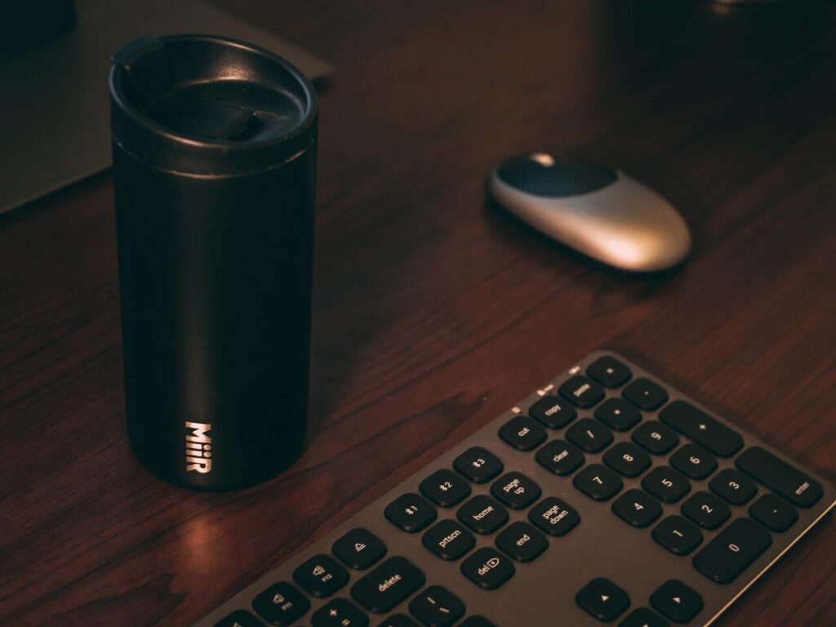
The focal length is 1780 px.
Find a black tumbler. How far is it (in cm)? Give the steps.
Location: (214, 255)
Edges: (204, 35), (220, 486)
Span in the image = √((220 - 204)² + (486 - 35)²) = 451 px
Actual span ≈ 15.2 cm
Depth = focal length × actual span / span in the image = 1780 × 15.2 / 451 = 60.0 cm
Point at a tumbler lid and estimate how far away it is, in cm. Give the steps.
Location: (209, 105)
Edges: (110, 91), (314, 120)
Span in the image = √((314 - 110)² + (120 - 91)²) = 206 px
Actual span ≈ 6.8 cm
Depth = focal length × actual span / span in the image = 1780 × 6.8 / 206 = 58.8 cm
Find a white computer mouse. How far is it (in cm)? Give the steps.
Location: (593, 211)
Edges: (494, 171), (690, 249)
Span in the image = √((690 - 494)² + (249 - 171)²) = 211 px
Actual span ≈ 9.3 cm
Depth = focal length × actual span / span in the image = 1780 × 9.3 / 211 = 78.5 cm
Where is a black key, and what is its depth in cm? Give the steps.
Location: (701, 428)
Edges: (664, 408), (739, 450)
Span in the image = √((739 - 664)² + (450 - 408)²) = 86 px
Actual span ≈ 3.3 cm
Depth = focal length × actual span / span in the image = 1780 × 3.3 / 86 = 68.3 cm
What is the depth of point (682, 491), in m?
0.653
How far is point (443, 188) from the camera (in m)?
0.830
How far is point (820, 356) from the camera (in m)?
0.746
